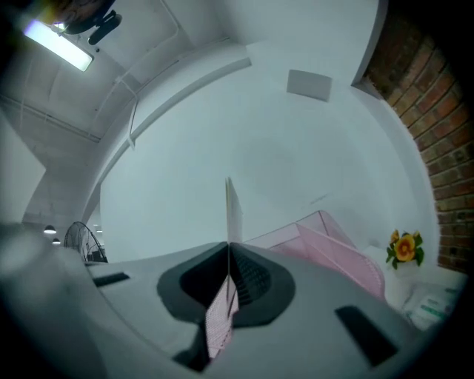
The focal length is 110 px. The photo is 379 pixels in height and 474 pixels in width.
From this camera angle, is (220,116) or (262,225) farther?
(220,116)

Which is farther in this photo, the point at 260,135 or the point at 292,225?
the point at 260,135

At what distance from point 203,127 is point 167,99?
1.663 feet

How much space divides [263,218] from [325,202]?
0.800 ft

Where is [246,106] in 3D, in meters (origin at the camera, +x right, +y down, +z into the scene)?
(0.061, -0.432, 0.507)

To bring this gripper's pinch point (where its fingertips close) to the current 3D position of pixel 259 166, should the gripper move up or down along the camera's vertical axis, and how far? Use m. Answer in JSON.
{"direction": "up", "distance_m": 0.146}

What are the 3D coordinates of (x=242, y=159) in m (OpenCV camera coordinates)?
(0.030, -0.127, 0.462)

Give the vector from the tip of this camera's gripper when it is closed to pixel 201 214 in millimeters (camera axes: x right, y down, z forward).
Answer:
(-139, 59, 364)

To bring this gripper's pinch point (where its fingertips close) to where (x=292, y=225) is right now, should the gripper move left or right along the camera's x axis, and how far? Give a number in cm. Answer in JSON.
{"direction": "right", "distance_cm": 19.1}

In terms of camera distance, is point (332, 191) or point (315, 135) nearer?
point (332, 191)

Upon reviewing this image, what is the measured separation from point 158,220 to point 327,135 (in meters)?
0.928

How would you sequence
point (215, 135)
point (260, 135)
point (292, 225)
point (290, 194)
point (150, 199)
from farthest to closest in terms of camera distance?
point (150, 199) → point (215, 135) → point (260, 135) → point (290, 194) → point (292, 225)

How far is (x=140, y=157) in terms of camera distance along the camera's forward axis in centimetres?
70.0

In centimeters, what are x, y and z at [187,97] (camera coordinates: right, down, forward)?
(-36.3, -70.4, 67.3)

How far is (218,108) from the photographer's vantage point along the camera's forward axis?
21.88 inches

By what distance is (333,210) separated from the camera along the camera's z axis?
33.1cm

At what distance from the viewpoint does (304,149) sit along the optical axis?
396 mm

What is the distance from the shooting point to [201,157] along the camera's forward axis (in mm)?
524

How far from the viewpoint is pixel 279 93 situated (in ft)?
1.546

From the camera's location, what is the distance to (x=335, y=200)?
1.096 feet

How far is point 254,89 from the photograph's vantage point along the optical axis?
1.703ft

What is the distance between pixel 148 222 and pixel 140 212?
0.116 m

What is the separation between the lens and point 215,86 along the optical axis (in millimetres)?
614

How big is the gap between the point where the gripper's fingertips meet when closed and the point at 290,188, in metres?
0.357

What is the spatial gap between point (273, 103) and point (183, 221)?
0.735m

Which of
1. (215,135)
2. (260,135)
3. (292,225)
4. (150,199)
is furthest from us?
(150,199)

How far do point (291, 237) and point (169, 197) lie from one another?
585mm
